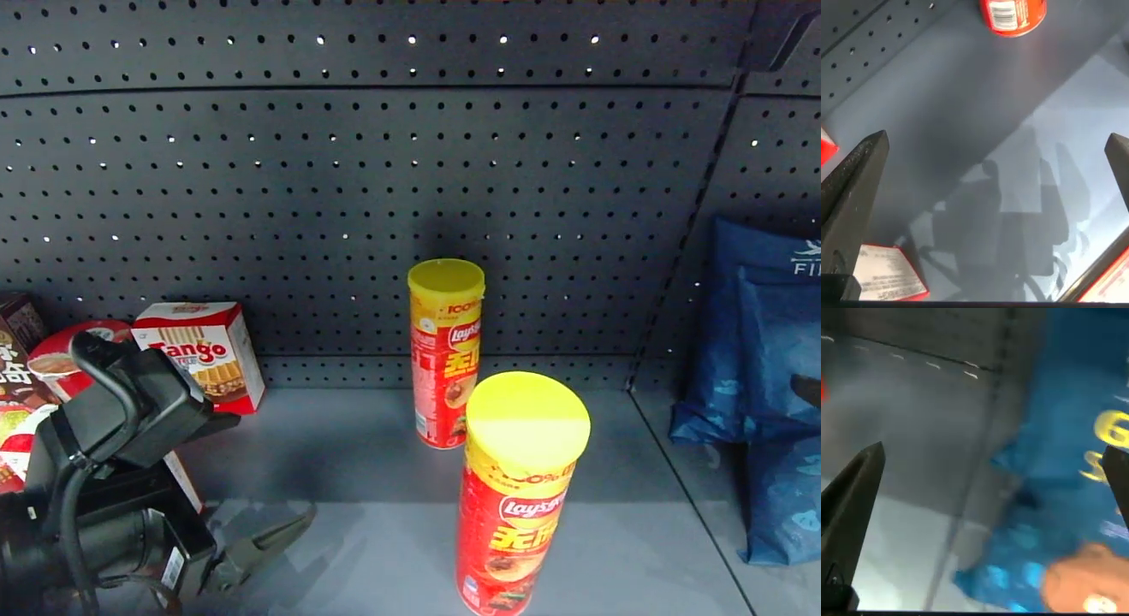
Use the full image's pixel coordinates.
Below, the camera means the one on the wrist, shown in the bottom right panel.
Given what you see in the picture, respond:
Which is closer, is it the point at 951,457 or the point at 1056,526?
the point at 1056,526

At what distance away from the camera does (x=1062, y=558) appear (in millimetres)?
203

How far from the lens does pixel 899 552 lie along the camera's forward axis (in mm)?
300

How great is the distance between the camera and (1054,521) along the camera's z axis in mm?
203

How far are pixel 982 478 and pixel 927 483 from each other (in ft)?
0.220

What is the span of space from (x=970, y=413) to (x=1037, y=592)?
0.776 feet

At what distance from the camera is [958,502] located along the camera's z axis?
333 millimetres

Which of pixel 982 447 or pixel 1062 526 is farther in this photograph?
pixel 982 447

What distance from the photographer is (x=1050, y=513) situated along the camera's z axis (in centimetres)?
20.3

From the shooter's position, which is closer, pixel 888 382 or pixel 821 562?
pixel 821 562

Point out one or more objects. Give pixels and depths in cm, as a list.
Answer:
- blue bag [1072, 510]: 19.4 cm

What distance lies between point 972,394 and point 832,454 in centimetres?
19.5

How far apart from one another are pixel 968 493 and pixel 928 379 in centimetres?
17.2

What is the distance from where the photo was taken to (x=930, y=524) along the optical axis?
318mm

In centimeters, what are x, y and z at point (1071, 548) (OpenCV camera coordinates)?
(6.8, 6.1, 19.8)

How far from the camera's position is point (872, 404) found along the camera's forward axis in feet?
1.294

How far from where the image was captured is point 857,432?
1.227 ft

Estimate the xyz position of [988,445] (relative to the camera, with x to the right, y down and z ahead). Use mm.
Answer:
(18, -22, 369)
